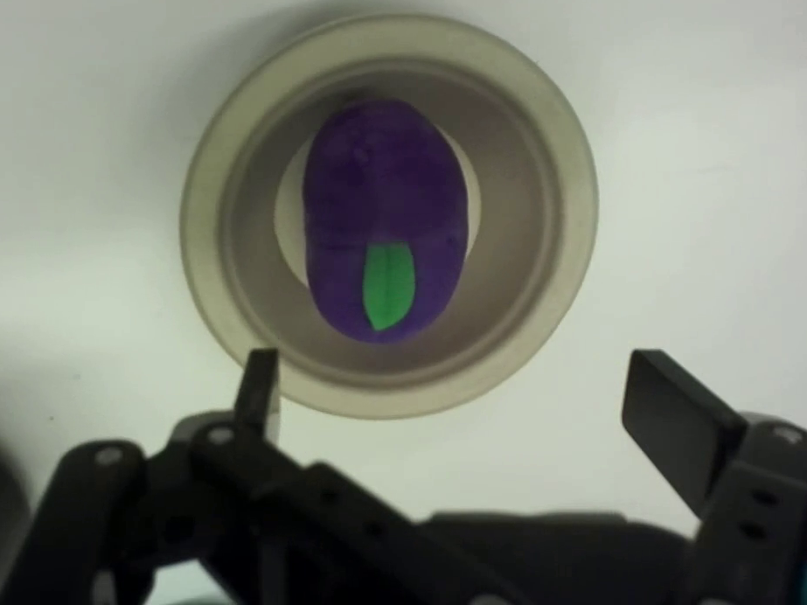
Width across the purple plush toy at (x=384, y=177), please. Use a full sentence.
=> The span of the purple plush toy at (x=384, y=177) from edge to edge is 5.3 centimeters.
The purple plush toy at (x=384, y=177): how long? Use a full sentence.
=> The real-world length of the purple plush toy at (x=384, y=177) comes to approximately 8.4 centimeters.
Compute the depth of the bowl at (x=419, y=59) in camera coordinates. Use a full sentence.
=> The bowl at (x=419, y=59) is at a depth of 22.1 centimeters.
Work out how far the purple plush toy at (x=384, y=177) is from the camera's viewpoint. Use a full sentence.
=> The estimated depth of the purple plush toy at (x=384, y=177) from the camera is 20.2 centimeters.
